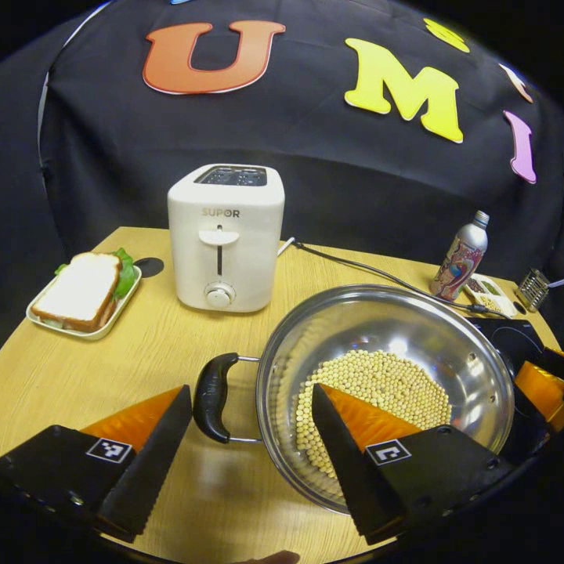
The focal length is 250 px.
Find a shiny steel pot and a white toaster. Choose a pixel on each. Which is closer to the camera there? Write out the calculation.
Shiny steel pot: at (371, 318), depth ≈ 26.0 cm
White toaster: at (228, 198), depth ≈ 21.1 cm
Compare the depths: 21.1 < 26.0
Answer: white toaster
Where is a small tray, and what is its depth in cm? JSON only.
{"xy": [99, 334], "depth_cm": 22.7}
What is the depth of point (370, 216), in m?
0.550
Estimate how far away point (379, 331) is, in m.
0.263
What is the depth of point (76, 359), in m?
0.205
